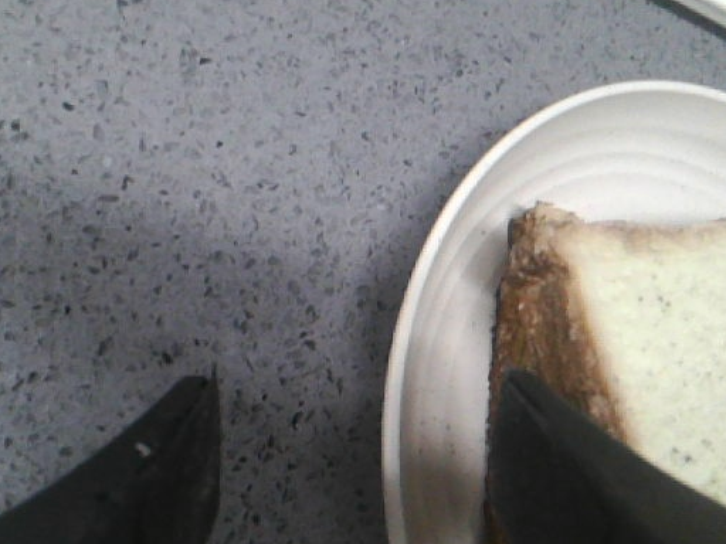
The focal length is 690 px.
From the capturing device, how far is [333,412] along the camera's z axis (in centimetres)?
16.6

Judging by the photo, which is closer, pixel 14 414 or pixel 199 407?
pixel 199 407

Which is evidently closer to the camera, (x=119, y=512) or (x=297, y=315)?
(x=119, y=512)

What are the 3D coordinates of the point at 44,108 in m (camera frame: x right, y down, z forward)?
(-0.070, -0.036, 0.153)

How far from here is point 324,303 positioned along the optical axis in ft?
0.559

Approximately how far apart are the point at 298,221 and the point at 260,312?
0.025m

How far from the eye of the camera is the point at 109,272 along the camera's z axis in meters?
0.152

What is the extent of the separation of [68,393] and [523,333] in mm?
102

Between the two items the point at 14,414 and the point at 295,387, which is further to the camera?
the point at 295,387

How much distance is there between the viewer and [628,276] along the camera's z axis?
15.4 cm

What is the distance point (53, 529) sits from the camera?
0.071 m

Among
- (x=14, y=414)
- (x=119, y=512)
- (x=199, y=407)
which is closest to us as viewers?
(x=119, y=512)

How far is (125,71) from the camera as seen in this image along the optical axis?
0.162 m

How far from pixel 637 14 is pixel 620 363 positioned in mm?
141

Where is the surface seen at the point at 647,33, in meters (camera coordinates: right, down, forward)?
(0.095, -0.080, 0.233)

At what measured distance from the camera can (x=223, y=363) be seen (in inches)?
6.22

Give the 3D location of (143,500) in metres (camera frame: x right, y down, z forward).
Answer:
(-0.025, 0.026, 0.081)

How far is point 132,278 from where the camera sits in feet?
0.505

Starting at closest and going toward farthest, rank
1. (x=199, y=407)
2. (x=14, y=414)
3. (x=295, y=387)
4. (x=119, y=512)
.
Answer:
(x=119, y=512) < (x=199, y=407) < (x=14, y=414) < (x=295, y=387)

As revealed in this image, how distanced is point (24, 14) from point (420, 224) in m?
0.106

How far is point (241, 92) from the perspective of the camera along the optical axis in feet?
0.564

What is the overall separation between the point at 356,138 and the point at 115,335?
0.078 meters

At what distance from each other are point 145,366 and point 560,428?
0.093 metres
